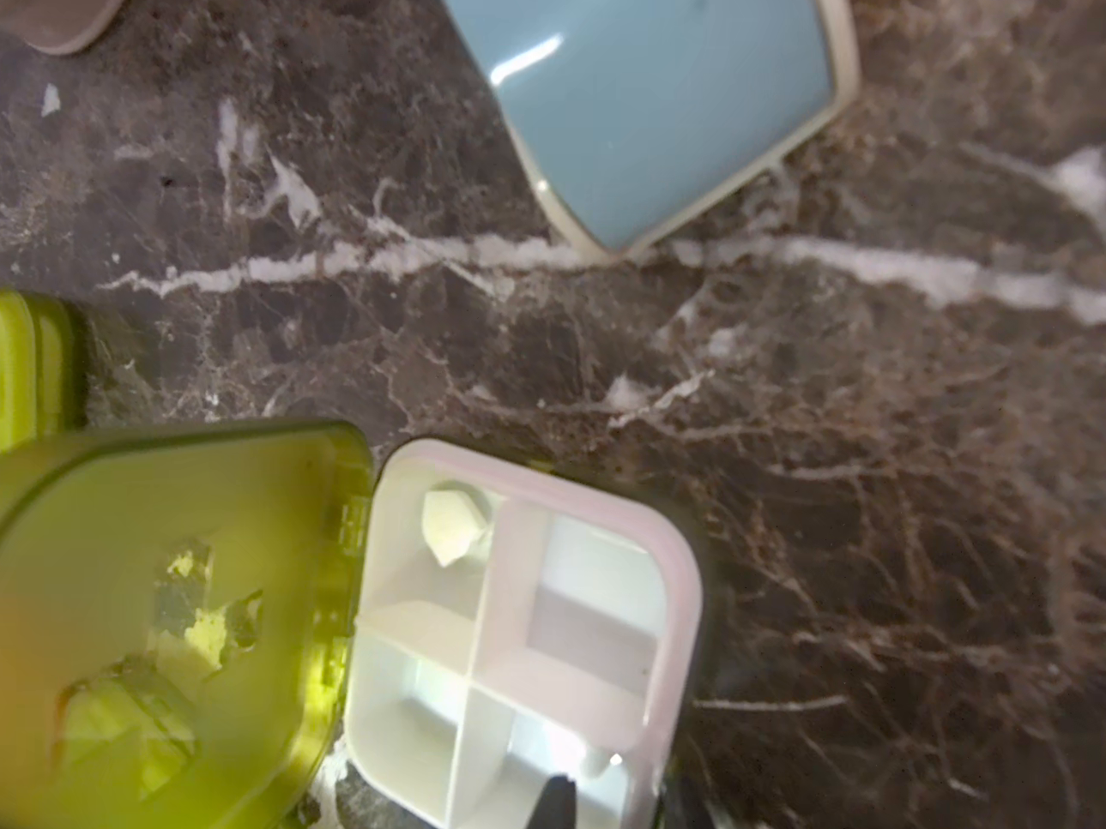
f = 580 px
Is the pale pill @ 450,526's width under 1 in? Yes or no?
Yes
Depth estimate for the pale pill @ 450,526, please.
The pale pill @ 450,526 sits about 10.6 cm away.
